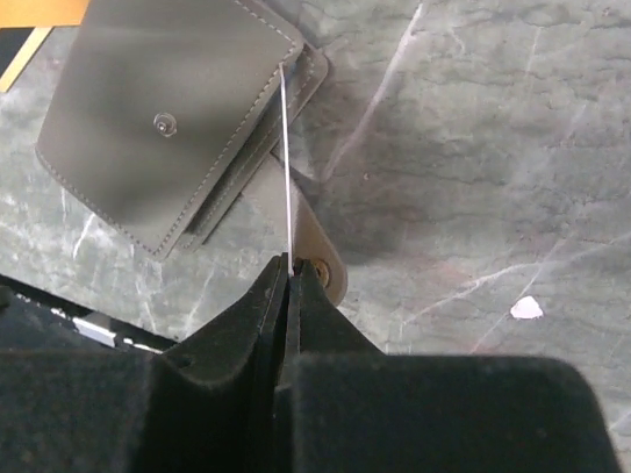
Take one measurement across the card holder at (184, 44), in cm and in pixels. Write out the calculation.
True size ≈ 7.1 cm
Opposite edges: (76, 40), (242, 148)
Size in pixels = √((242 − 76)² + (148 − 40)²) = 198 px
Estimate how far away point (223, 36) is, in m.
0.158
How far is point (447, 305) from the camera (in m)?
0.179
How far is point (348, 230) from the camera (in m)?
0.185
